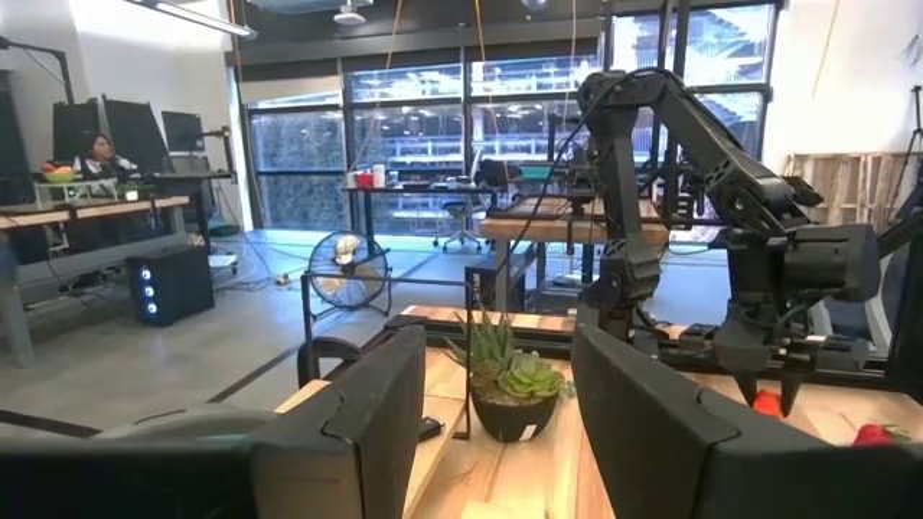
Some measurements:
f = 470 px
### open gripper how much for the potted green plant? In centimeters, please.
11.9 cm.

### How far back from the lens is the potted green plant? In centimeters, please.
50.8 cm.

